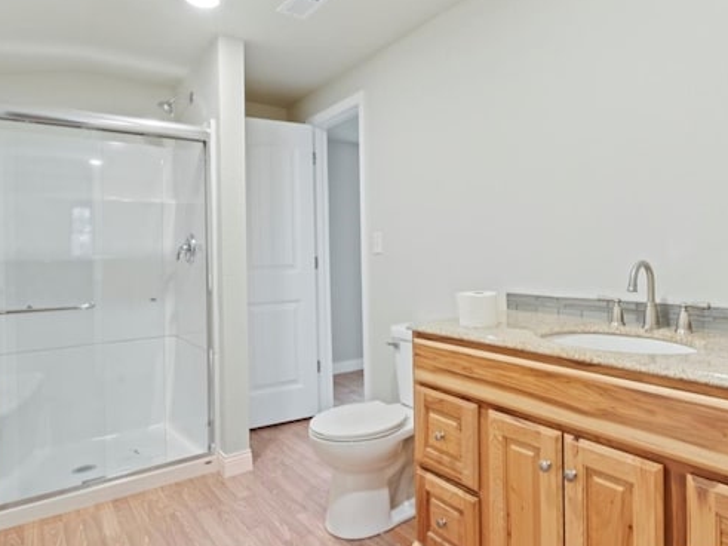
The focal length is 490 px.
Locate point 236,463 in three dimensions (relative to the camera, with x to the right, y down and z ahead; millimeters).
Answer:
(-665, 999, 2641)

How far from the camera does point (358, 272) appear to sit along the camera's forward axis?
4819mm

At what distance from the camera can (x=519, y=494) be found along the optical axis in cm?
134

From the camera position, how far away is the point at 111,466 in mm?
2561

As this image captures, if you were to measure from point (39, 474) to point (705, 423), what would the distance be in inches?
111

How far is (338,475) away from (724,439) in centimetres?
150

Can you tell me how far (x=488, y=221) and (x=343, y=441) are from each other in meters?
1.09

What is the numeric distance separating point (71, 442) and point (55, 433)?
10cm

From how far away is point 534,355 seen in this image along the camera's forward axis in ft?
4.27

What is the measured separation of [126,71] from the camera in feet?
9.99

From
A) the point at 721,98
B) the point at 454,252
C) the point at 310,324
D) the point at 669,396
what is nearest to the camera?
the point at 669,396

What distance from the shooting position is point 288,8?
2269 mm

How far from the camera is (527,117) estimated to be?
1.92 metres

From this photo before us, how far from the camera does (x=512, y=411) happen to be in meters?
1.37

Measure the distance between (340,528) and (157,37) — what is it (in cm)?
254

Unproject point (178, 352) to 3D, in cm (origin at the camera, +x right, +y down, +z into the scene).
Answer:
(-114, 49, 309)

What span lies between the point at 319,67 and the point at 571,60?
5.50 feet

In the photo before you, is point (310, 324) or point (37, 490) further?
point (310, 324)

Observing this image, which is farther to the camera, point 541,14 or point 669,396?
point 541,14

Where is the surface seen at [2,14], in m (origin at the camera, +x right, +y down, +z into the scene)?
(-1.60, -1.15, 2.22)

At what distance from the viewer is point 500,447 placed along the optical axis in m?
1.39

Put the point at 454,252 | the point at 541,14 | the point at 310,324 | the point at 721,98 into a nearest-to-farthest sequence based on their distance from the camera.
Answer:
1. the point at 721,98
2. the point at 541,14
3. the point at 454,252
4. the point at 310,324

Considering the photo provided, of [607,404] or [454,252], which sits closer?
[607,404]
